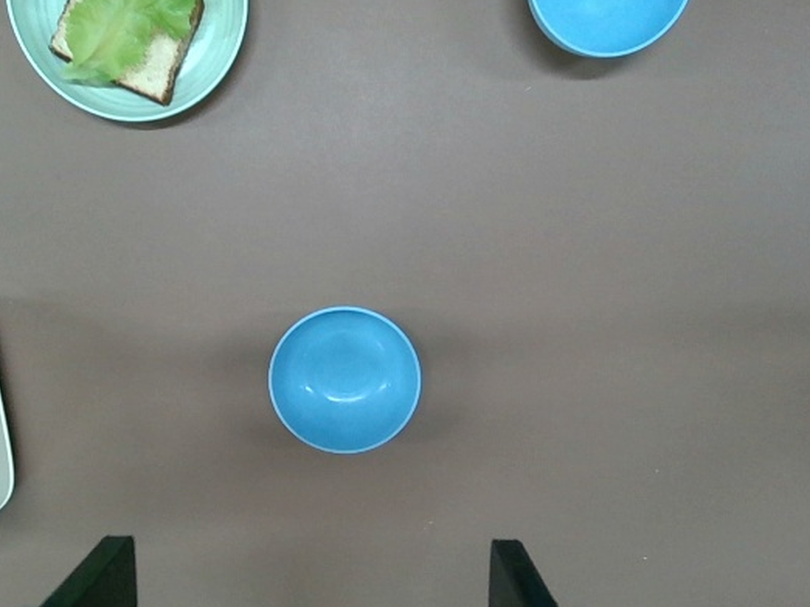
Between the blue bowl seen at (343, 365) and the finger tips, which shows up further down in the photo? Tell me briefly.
In the photo, the finger tips appear further down.
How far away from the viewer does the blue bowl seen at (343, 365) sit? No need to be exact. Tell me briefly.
Maybe 576 mm.
